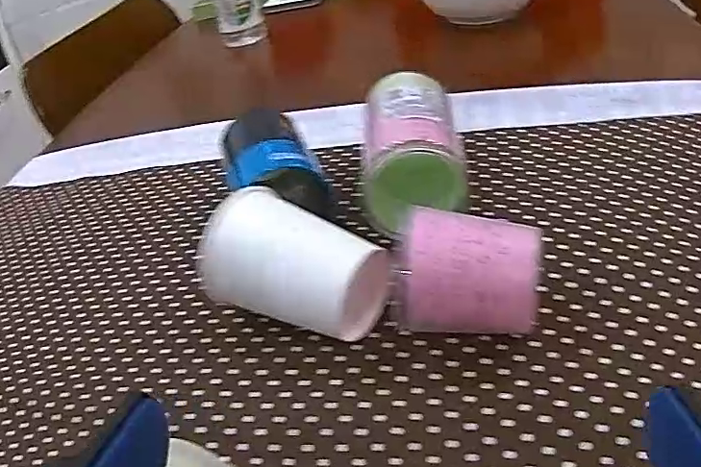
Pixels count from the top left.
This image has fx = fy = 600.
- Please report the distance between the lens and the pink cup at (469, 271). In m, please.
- About 0.286 meters from the camera.
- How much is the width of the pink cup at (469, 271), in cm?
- My estimate is 6.9 centimeters.
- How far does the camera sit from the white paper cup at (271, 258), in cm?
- 31.2 centimeters from the camera.
